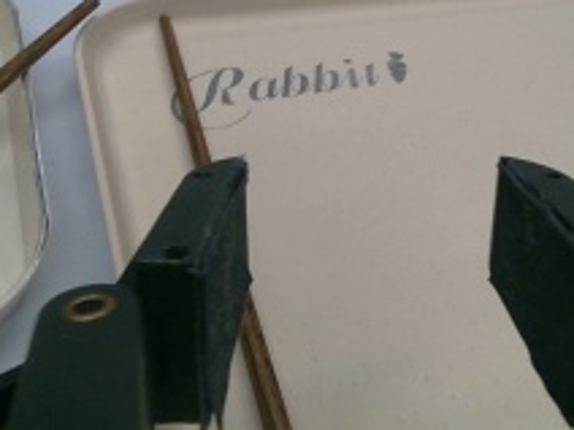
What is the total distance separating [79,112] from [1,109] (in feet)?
0.08

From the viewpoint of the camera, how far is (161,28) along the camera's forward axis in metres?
0.23

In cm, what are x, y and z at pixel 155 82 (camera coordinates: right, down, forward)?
(-4.9, -5.0, 21.8)

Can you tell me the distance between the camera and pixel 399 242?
0.620 feet

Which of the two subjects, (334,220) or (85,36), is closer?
(334,220)

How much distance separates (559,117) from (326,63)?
10.0 centimetres

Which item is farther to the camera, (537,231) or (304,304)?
(304,304)

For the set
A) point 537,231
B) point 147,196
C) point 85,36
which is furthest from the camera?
point 85,36

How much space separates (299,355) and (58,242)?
0.256ft

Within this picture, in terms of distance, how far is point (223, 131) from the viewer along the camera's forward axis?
20.8 cm

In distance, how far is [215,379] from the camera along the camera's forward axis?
0.08 metres

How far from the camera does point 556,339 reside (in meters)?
0.08

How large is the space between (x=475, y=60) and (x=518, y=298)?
18.7 cm

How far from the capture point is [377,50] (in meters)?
0.25

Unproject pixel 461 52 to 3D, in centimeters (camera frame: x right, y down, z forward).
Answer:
(7.9, -7.3, 25.6)

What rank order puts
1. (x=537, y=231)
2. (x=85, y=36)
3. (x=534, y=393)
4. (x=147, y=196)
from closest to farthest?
(x=537, y=231), (x=534, y=393), (x=147, y=196), (x=85, y=36)

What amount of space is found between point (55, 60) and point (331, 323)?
0.472 ft

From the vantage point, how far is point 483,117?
231 millimetres

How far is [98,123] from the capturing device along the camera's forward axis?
0.19 m

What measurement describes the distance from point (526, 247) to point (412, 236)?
10.1 cm

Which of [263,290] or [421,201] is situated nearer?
[263,290]

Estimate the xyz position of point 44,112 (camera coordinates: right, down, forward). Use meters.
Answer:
(-0.084, -0.036, 0.206)

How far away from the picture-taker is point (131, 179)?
7.43 inches
